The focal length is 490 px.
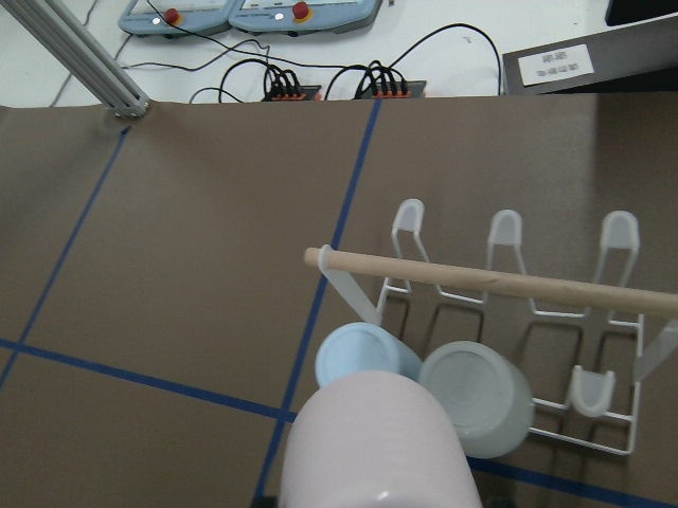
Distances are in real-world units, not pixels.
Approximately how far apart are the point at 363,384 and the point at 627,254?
375mm

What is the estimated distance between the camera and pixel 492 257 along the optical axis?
0.48m

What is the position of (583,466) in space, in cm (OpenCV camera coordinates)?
(19.3, 17.0, 38.8)

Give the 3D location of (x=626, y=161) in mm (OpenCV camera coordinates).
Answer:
(286, -91, 489)

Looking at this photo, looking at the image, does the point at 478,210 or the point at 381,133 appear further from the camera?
the point at 381,133

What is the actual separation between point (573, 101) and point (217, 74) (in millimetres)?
642

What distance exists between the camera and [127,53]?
3.443 feet

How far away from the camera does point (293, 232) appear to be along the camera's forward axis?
0.58 meters

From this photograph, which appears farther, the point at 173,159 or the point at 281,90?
the point at 281,90

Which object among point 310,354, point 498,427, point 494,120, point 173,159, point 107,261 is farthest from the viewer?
point 173,159

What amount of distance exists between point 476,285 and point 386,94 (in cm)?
49.4

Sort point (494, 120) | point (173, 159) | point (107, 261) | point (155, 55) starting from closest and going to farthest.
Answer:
point (494, 120)
point (107, 261)
point (173, 159)
point (155, 55)

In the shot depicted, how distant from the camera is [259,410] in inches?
19.40

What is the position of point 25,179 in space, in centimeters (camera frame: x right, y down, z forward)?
(-50.6, -11.8, 78.6)

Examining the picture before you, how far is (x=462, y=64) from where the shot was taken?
743 millimetres

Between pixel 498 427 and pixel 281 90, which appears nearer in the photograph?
pixel 498 427

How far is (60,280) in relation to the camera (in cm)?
66.0

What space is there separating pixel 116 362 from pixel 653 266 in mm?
571

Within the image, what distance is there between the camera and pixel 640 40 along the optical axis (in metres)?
0.59

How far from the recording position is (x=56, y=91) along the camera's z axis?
1072 mm

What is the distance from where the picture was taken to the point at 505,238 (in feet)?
1.08

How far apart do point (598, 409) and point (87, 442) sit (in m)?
0.51

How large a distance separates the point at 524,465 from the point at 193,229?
0.46 metres
